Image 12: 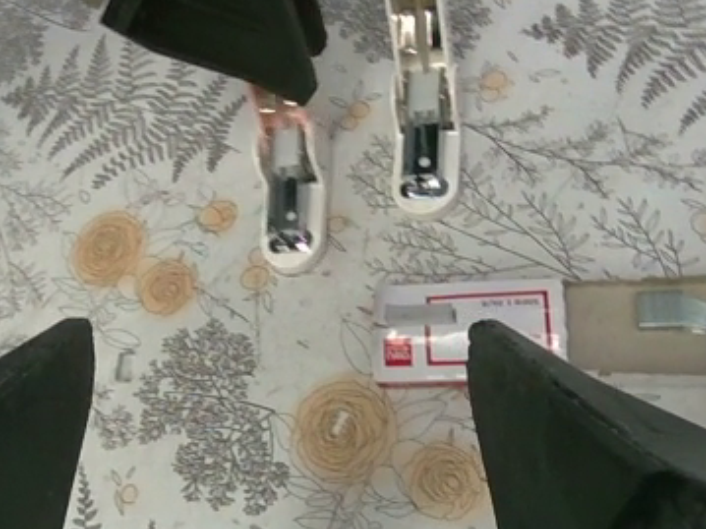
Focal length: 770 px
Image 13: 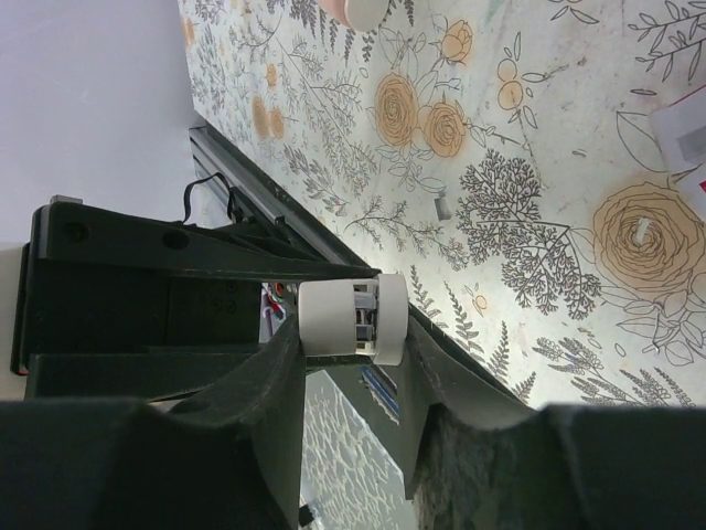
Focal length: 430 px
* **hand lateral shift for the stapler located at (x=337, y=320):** Left 5 mm
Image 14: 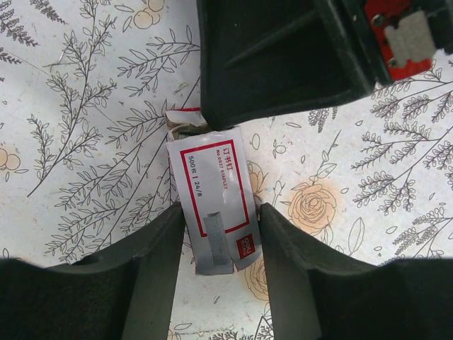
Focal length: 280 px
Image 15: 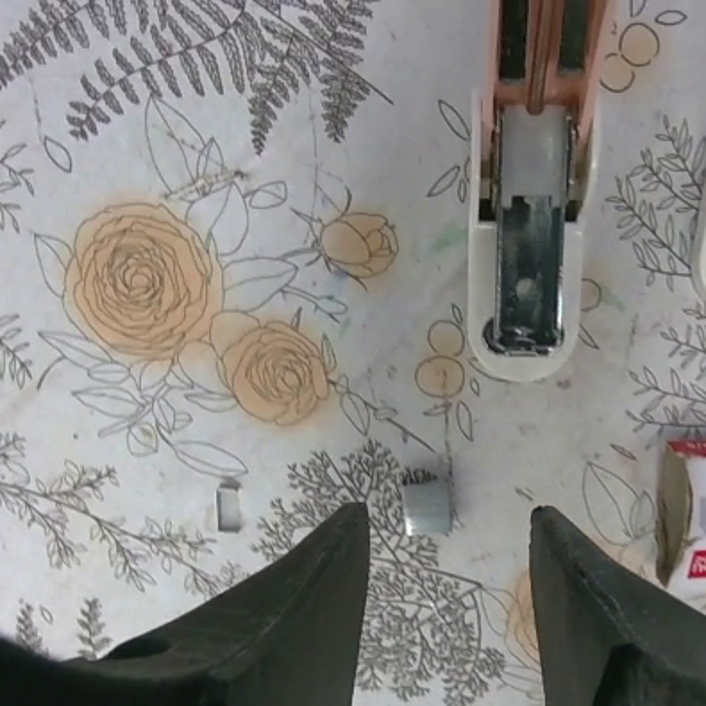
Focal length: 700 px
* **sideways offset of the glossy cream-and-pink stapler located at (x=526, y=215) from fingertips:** Right 17 mm
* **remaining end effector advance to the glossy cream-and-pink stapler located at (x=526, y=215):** 57 mm
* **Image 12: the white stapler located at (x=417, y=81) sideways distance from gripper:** Right 57 mm
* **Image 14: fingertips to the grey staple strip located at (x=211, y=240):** 22 mm
